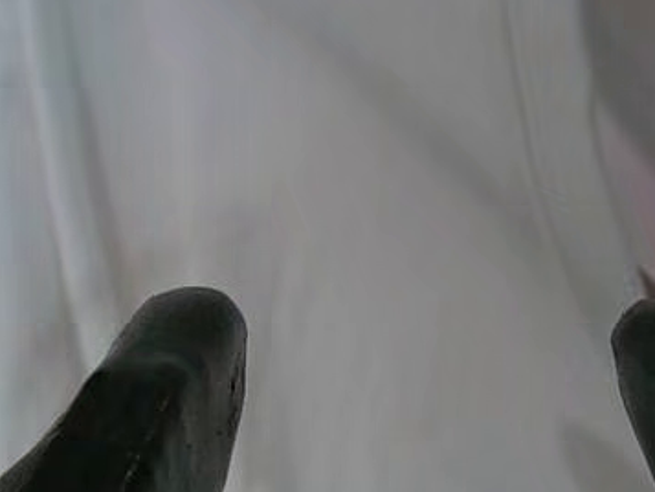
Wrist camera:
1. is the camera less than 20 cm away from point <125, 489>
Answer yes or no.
yes
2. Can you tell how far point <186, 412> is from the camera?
Looks like 7.4 cm.
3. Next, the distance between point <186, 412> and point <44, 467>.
That's roughly 1.4 cm.
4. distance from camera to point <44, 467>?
That's 6.4 cm.
